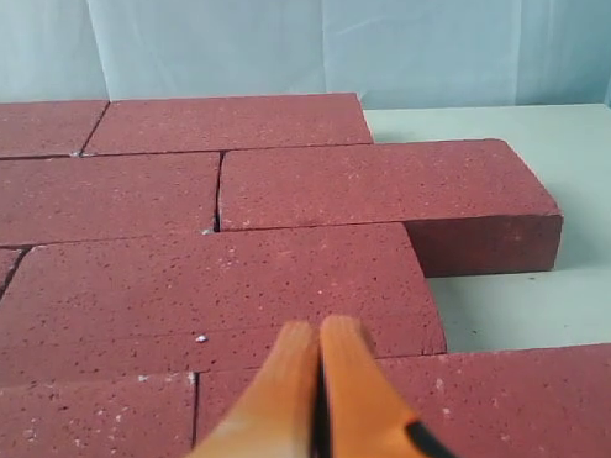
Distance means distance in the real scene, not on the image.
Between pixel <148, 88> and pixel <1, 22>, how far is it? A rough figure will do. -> Just about 164 mm.
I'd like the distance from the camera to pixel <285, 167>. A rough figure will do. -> Its depth is about 464 mm.
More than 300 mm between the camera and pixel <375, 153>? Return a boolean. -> true
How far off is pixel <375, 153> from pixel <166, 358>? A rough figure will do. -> Estimated: 248 mm.
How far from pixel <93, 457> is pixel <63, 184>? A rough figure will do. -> Close to 245 mm.
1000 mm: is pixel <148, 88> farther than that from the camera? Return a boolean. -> false
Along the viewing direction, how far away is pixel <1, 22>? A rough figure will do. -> About 670 mm.
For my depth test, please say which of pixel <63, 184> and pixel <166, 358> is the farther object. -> The farther one is pixel <63, 184>.
